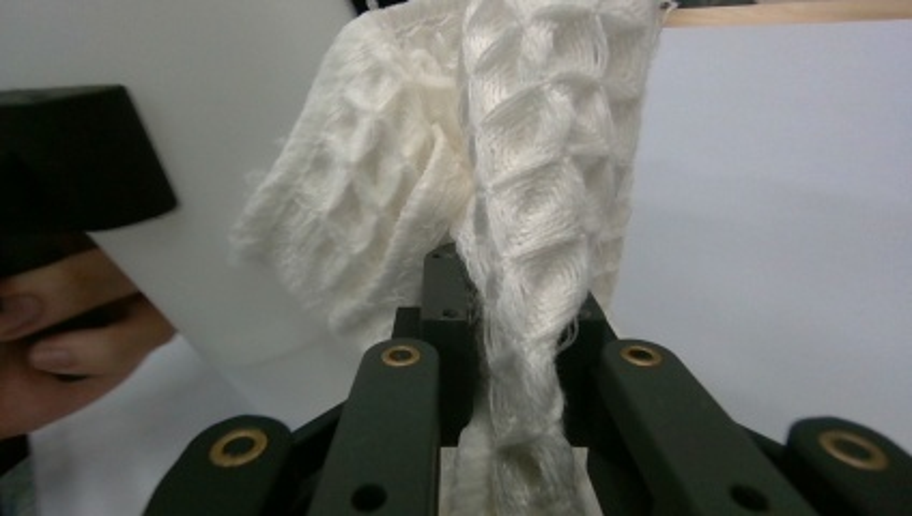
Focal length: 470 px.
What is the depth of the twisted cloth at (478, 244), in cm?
9.7
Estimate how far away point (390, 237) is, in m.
0.10
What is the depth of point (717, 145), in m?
0.25
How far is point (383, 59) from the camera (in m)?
0.09
